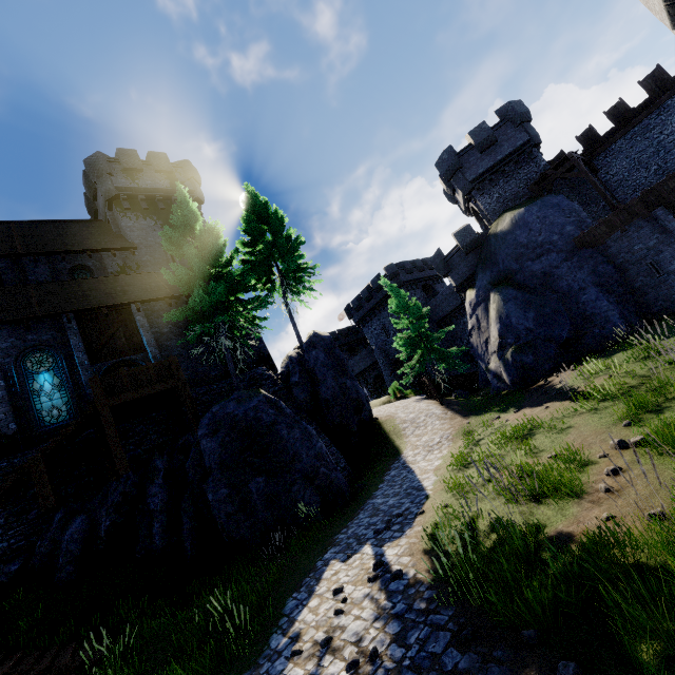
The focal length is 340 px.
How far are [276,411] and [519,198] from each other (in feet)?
76.0

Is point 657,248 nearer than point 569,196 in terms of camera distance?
Yes

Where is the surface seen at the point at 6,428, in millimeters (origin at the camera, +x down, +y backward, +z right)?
(3677, -13602, -13325)

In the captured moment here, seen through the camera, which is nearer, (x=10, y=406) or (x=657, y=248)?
(x=10, y=406)

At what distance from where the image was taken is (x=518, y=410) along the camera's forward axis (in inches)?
568

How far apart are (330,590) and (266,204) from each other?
2151 cm

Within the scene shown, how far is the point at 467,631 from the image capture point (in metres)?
4.28

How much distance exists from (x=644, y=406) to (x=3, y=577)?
19903mm

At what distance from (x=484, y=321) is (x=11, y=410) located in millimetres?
25723

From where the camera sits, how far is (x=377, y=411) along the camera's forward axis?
25625mm

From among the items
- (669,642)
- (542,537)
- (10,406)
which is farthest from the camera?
(10,406)

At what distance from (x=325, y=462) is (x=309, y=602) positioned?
7490mm

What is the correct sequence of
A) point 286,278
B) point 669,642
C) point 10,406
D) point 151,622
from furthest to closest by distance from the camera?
point 286,278, point 10,406, point 151,622, point 669,642

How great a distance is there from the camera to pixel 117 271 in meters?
22.1

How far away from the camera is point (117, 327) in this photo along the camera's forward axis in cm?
1781

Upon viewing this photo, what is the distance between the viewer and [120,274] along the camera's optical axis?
2078 cm

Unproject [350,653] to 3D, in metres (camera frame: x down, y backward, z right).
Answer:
(4.65, -4.97, 0.19)

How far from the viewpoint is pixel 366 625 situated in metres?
5.55

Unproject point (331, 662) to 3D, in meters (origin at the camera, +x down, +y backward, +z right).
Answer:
(4.93, -5.11, -0.09)

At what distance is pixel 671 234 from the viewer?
1627 centimetres

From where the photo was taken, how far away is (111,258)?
2228 cm

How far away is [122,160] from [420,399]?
1119 inches

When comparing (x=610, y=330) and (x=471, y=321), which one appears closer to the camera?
(x=610, y=330)
